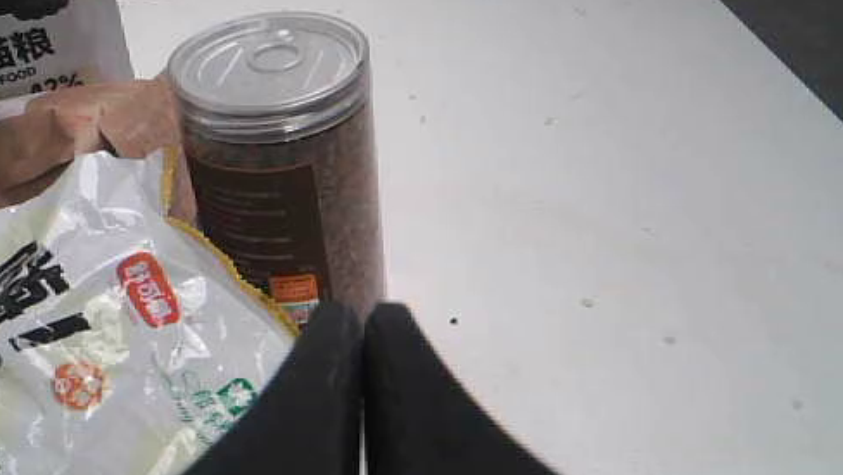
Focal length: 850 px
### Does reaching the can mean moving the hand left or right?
left

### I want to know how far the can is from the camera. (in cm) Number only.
27.1

